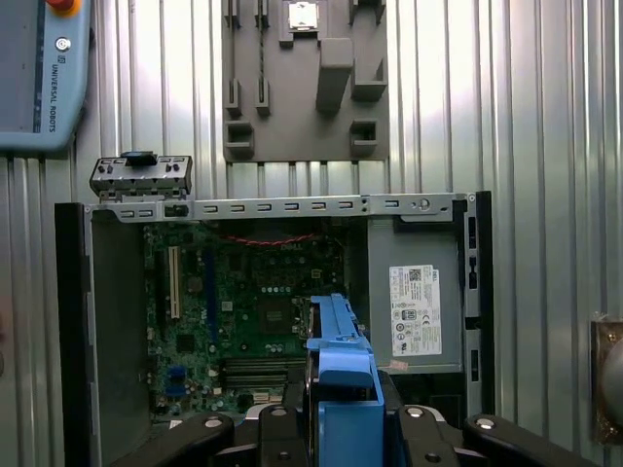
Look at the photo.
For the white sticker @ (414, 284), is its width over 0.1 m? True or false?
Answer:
False
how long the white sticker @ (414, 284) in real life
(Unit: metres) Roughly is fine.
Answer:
My estimate is 0.08 m.
